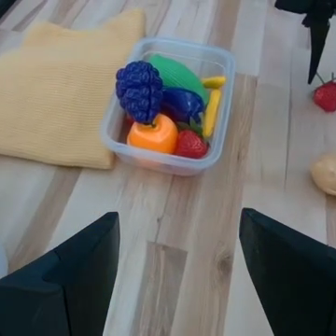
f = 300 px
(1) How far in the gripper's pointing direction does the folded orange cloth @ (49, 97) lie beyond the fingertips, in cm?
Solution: 26.6 cm.
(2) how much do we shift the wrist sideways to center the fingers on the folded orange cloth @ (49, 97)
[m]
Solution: Left 0.129 m.
